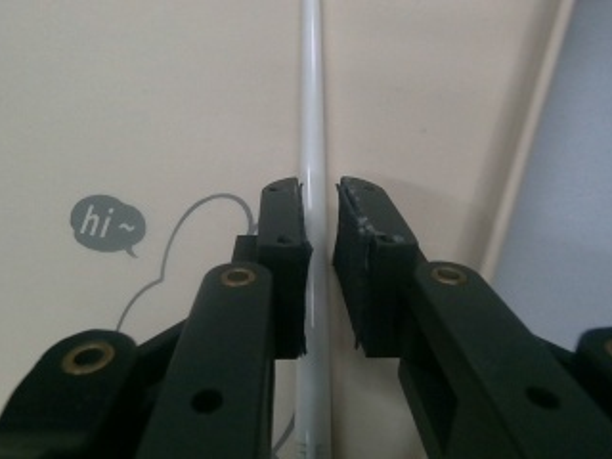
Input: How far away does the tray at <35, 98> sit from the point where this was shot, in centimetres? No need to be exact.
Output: That's 16 cm.
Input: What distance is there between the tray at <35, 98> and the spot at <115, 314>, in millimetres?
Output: They're about 102 mm apart.
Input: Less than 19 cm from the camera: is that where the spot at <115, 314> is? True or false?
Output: true
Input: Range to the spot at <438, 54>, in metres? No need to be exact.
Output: 0.12 m, roughly.
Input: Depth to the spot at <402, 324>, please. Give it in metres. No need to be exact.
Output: It's 0.08 m away.
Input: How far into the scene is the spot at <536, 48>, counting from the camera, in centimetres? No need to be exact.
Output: About 11 cm from the camera.
